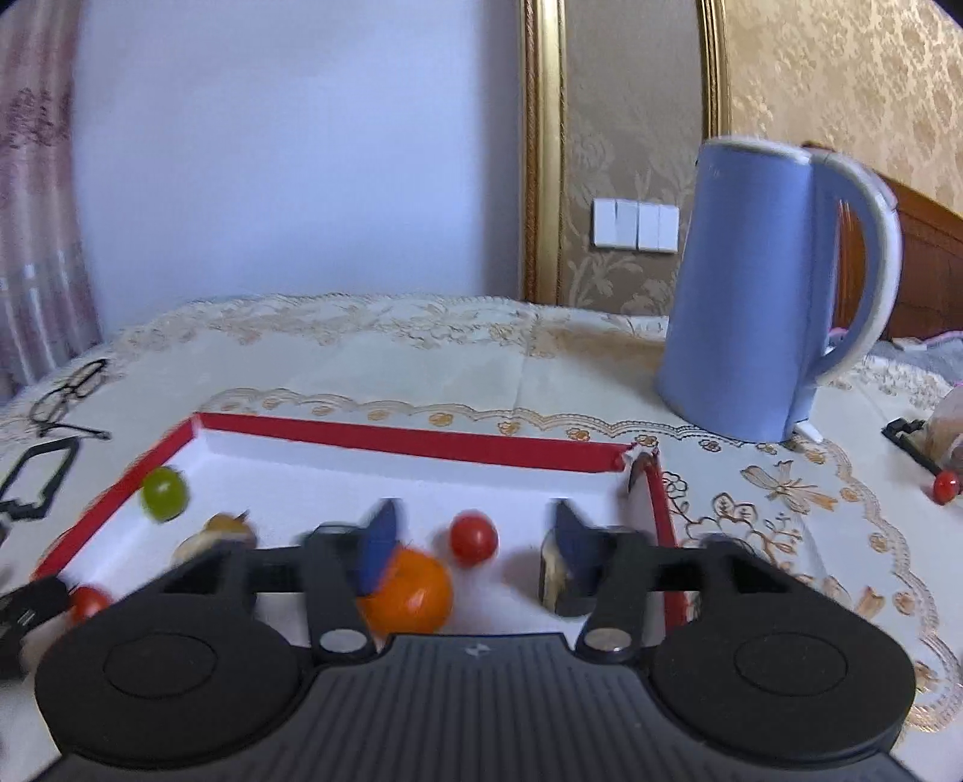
Q1. Leave the rightmost of the two items and take the other. Which one gets taken, the blue kettle @ [744, 367] or the small red tomato @ [473, 536]?
A1. the small red tomato

Q2. Spin the picture half a turn in its own plane. Which side of the small red tomato @ [473, 536] is the blue kettle @ [744, 367] on then, left or right?
A2. left

